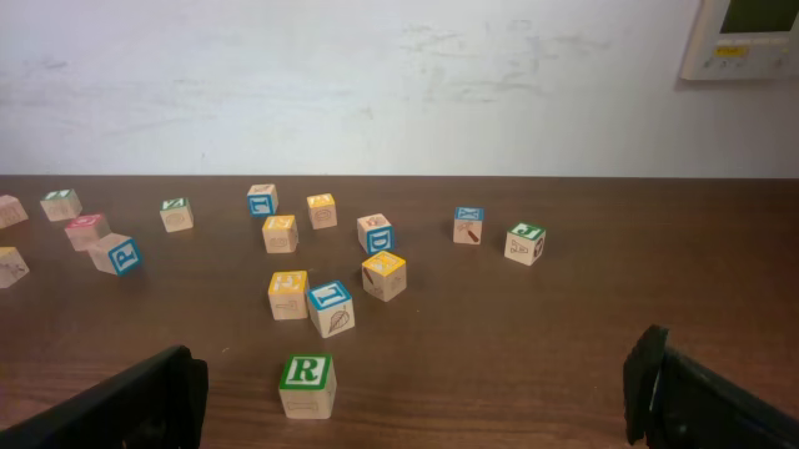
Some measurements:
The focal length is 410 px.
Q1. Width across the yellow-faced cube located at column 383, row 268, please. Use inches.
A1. roughly 1.6 in

